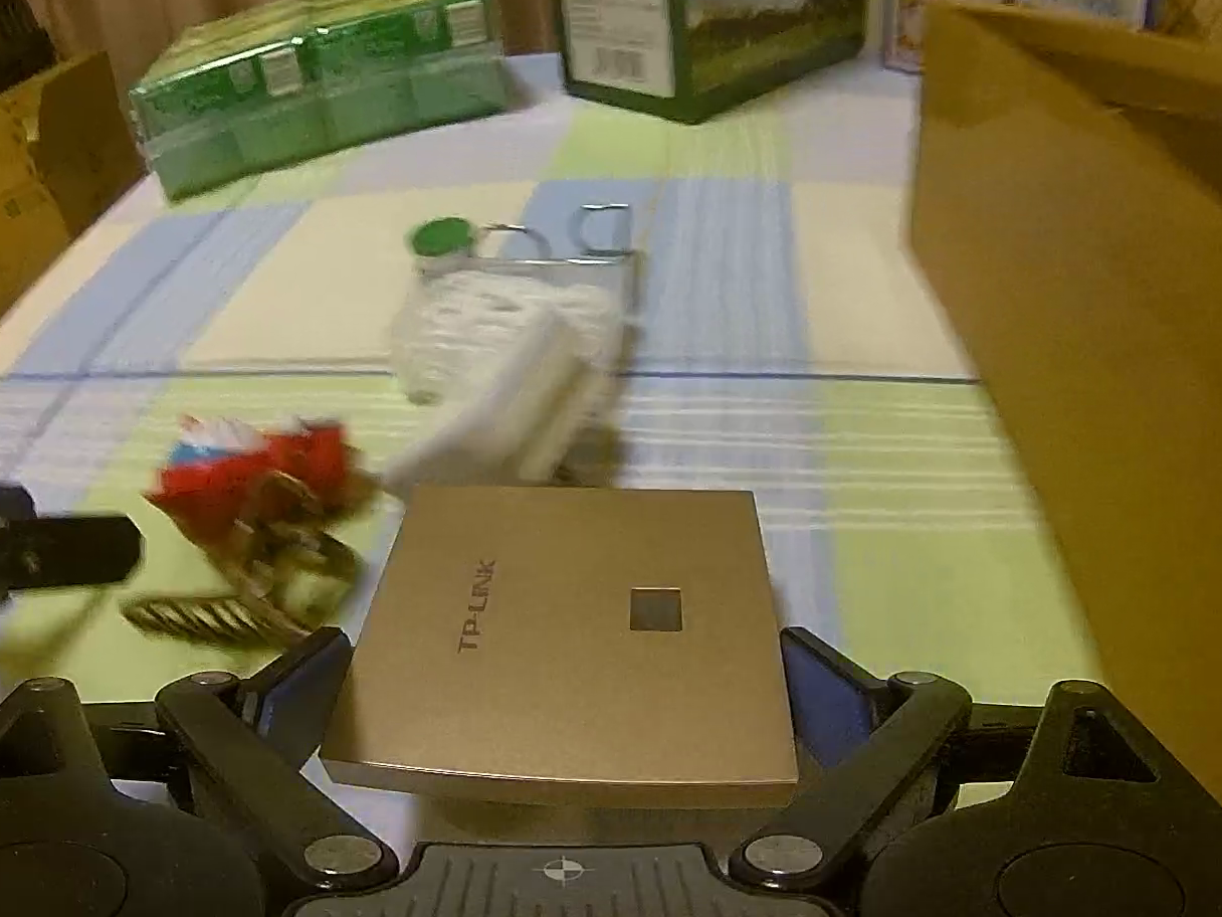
> Ignore everything else; how wide is the gold TP-LINK wall panel, in centimeters? Number only.
7.7
> What's the depth to the open cardboard box, in centimeters? Number only.
15.9
> I want to know how far the gold TP-LINK wall panel is from the camera. (Unit: centimeters) Number only.
13.6
